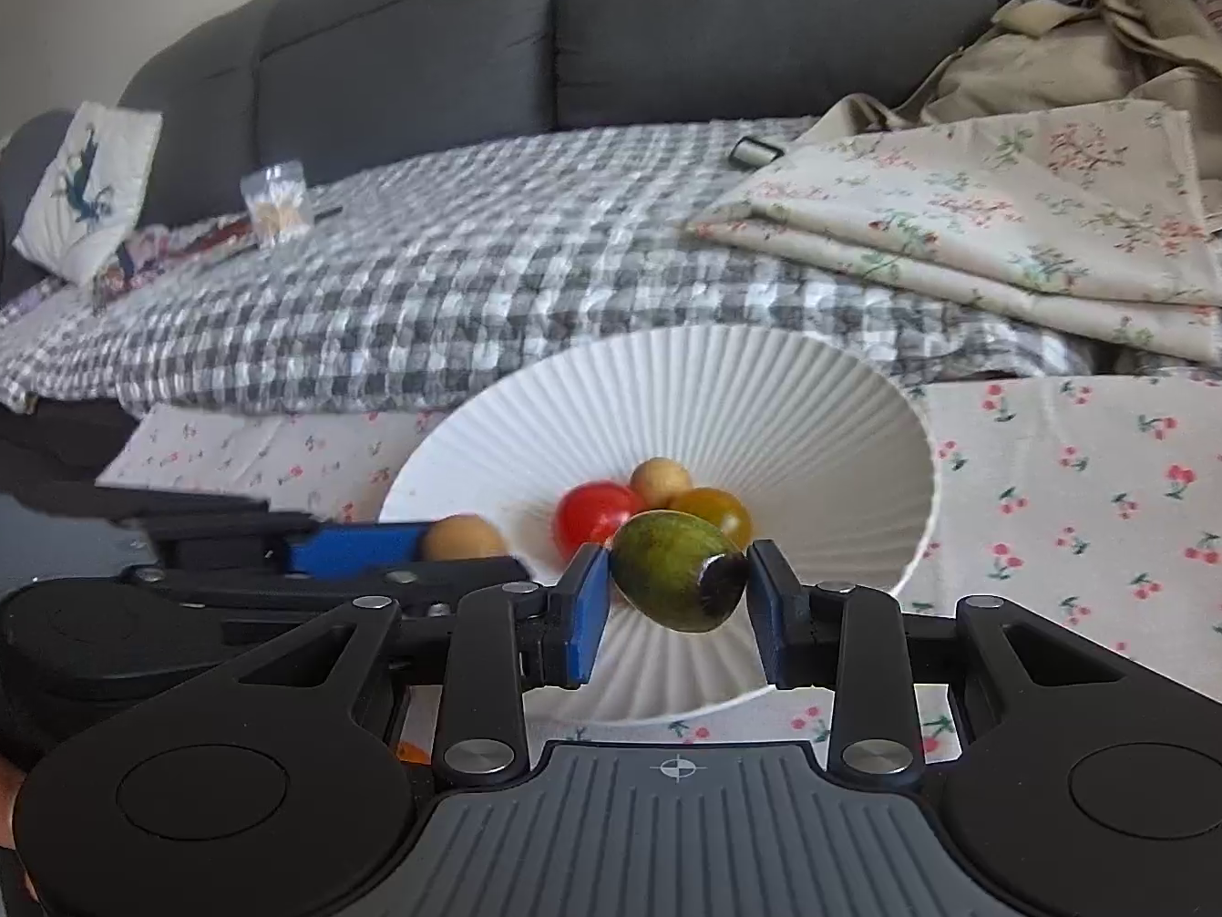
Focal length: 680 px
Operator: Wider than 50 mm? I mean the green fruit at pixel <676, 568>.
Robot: nope
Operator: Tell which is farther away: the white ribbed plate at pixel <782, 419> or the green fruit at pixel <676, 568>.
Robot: The white ribbed plate is further away.
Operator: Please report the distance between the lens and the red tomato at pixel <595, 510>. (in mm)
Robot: Roughly 251 mm.
